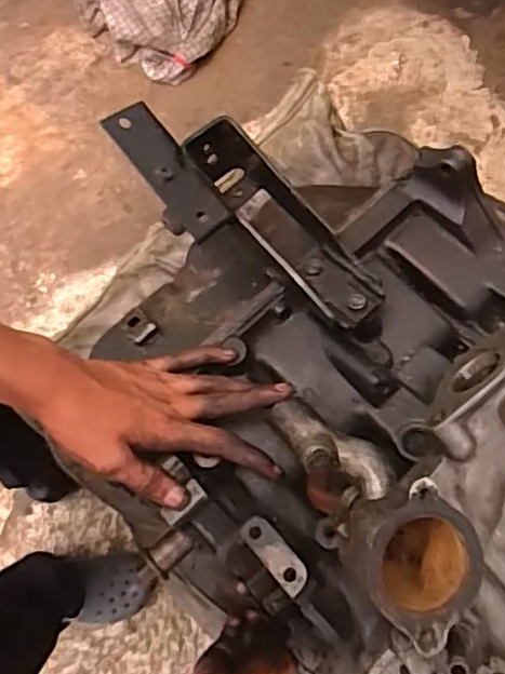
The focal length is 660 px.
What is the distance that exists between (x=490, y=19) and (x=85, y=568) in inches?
54.01

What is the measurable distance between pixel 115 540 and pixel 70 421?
832 millimetres

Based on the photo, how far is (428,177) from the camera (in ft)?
1.682

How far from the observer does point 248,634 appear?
0.615 meters

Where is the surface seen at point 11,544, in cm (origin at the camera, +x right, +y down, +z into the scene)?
(-40.6, 34.6, 120.2)

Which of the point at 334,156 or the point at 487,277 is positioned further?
the point at 334,156

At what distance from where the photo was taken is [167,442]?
0.460 meters

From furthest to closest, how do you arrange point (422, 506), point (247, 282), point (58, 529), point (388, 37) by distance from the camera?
point (388, 37), point (58, 529), point (247, 282), point (422, 506)

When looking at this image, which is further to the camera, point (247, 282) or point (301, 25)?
point (301, 25)

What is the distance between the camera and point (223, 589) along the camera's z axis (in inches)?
25.26

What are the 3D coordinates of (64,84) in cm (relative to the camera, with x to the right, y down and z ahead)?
(-40.3, -54.5, 138.6)

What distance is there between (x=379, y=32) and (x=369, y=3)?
0.080 metres

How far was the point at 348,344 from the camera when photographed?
0.508m

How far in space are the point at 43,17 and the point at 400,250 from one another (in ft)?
4.244

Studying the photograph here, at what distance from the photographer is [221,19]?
138.2cm

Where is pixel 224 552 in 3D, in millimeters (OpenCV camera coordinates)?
(-18, 147, 480)

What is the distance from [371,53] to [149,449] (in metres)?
1.208

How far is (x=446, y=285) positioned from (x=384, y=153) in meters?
0.241

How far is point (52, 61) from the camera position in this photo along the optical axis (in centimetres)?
140.9

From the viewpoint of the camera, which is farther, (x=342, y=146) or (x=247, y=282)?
(x=342, y=146)

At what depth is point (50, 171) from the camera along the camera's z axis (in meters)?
1.343

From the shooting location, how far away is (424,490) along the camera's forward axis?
13.52 inches

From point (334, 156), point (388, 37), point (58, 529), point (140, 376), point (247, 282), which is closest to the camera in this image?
point (140, 376)
